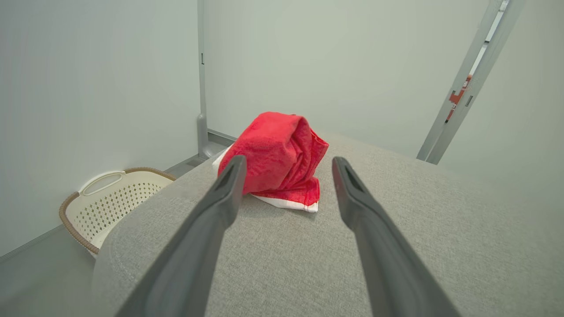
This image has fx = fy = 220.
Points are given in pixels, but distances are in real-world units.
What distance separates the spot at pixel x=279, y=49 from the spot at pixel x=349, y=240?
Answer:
Around 76.4 cm.
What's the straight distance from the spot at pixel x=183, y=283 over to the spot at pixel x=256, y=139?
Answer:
Around 17.7 cm.
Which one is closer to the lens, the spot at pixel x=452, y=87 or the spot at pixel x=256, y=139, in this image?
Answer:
The spot at pixel x=256, y=139.
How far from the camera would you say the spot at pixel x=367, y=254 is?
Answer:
Around 6.8 cm.
